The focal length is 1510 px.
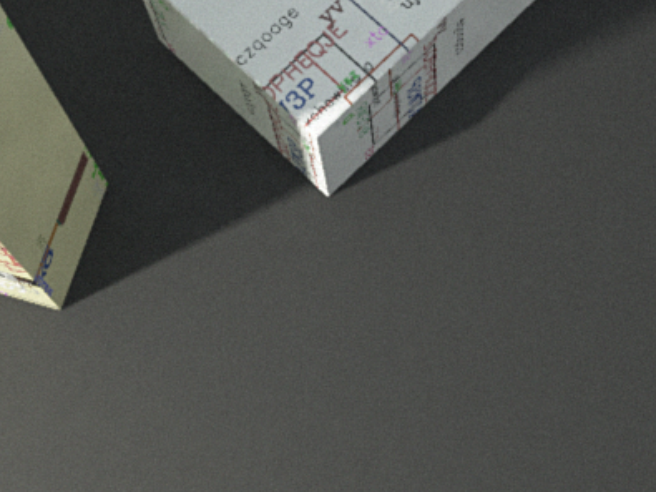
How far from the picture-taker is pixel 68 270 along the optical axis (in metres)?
0.575

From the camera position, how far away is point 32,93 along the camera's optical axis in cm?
49.3

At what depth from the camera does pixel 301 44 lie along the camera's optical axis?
0.538 meters

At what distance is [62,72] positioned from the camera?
24.00 inches

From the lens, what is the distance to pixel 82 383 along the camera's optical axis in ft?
1.868

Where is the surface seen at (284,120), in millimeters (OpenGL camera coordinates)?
(-15, 45, -545)

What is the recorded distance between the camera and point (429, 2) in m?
0.540

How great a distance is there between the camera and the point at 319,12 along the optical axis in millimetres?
541

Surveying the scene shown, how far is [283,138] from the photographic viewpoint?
0.570 metres

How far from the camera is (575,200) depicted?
578 millimetres

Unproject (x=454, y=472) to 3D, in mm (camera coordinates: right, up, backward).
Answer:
(46, -83, -549)
